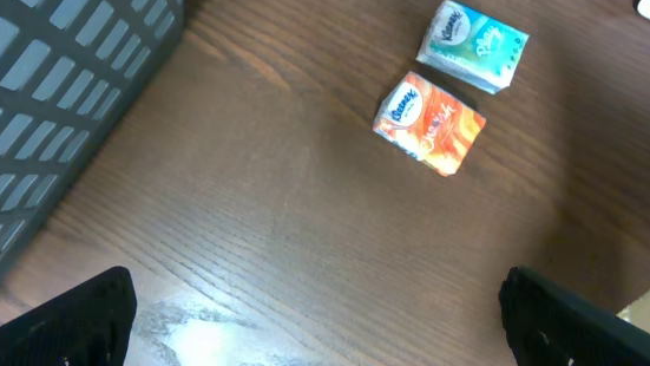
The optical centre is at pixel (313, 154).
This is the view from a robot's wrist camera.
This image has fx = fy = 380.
Q1. I need the 3D location of the orange tissue pack in the camera's coordinate frame (x right, y forward, z up). What is it in millimetres?
A1. [86, 298, 25]

Q2. how far is the small teal-green packet from the camera along each axis (x right, y forward, z up)? give three numbers in millimetres.
A2. [127, 306, 86]

